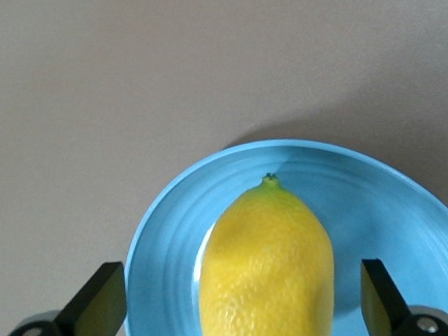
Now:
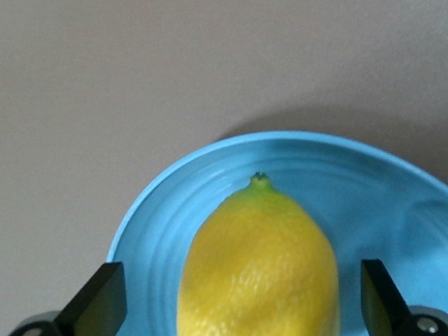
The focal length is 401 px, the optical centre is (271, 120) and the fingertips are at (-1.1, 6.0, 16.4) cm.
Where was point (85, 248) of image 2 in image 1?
[106, 235]
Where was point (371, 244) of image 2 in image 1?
[363, 237]
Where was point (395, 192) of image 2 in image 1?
[385, 195]
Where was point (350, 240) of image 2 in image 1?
[345, 233]
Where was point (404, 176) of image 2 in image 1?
[393, 181]
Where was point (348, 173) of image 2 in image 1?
[345, 176]
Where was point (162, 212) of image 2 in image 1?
[180, 205]
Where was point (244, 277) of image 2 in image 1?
[260, 259]
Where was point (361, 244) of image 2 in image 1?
[355, 237]
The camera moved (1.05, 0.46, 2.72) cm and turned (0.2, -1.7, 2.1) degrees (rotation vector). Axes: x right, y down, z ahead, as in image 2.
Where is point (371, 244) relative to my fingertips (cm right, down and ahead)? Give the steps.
Match in image 1: (363, 237)
Lens distortion: small
With the camera's turn undone = (363, 237) rotated by (-0.2, 1.7, -2.1) degrees = (380, 236)
Shift in x = 380 - 371 = 9 px, too small to triangulate
Depth ≈ 16.6 cm
Right of the camera = (x - centre x) * depth / focal length = (371 - 271) * 16.6 / 401 = 4.1 cm
Down from the camera = (y - centre y) * depth / focal length = (244 - 120) * 16.6 / 401 = 5.1 cm
Offset = (right, down, depth) - fingertips = (4.1, 5.1, 16.6) - (-1.1, 6.0, 16.4) = (5.2, -0.9, 0.2) cm
Is that point where the fingertips would close? no
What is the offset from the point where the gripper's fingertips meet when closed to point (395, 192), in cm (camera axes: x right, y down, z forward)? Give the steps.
Match in image 1: (385, 195)
Lens distortion: small
With the camera's turn undone = (385, 195) rotated by (-0.2, 1.7, -2.1) degrees = (401, 193)
Shift in x = 401 - 395 = 6 px, too small to triangulate
Depth ≈ 16.0 cm
Right of the camera = (x - centre x) * depth / focal length = (395 - 271) * 16.0 / 401 = 4.9 cm
Down from the camera = (y - centre y) * depth / focal length = (192 - 120) * 16.0 / 401 = 2.9 cm
Offset = (right, down, depth) - fingertips = (4.9, 2.9, 16.0) - (-1.1, 6.0, 16.4) = (6.0, -3.1, -0.4) cm
Is that point where the fingertips would close? no
